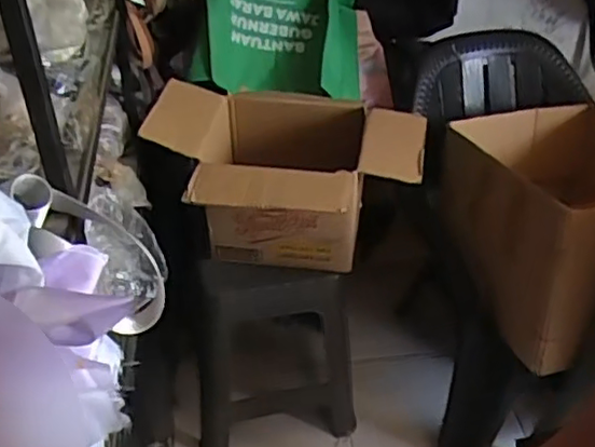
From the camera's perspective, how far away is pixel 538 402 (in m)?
1.288

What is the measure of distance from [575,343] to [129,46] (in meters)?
0.911

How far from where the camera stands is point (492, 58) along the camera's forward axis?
1564 mm

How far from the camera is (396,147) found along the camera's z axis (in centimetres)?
116.4

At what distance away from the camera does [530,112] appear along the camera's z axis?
146.0 cm

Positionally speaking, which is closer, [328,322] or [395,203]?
[328,322]

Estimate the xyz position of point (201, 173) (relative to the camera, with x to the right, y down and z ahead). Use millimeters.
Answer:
(-153, -79, 1085)

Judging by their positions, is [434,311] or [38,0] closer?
[38,0]

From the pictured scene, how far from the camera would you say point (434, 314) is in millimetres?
1736

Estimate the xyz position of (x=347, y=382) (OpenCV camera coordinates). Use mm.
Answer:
(105, 331, 1404)

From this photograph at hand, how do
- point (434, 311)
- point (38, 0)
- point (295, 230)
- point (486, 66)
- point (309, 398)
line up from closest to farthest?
point (38, 0) < point (295, 230) < point (309, 398) < point (486, 66) < point (434, 311)

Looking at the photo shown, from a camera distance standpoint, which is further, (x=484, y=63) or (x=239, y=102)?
(x=484, y=63)

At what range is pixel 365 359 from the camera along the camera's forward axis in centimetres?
167.9

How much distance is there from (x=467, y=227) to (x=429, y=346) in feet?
1.713

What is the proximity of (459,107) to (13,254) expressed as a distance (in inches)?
52.42

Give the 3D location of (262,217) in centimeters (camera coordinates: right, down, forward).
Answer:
(-6.1, -1.0, 118.0)

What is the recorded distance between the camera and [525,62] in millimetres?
1576

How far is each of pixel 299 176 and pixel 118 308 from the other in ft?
2.254

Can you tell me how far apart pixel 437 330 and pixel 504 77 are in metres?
0.639

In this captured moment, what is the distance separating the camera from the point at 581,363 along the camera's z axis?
120.8 cm

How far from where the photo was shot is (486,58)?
1.563 m

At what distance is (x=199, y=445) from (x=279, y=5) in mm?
989

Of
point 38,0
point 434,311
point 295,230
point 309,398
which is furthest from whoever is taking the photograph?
point 434,311
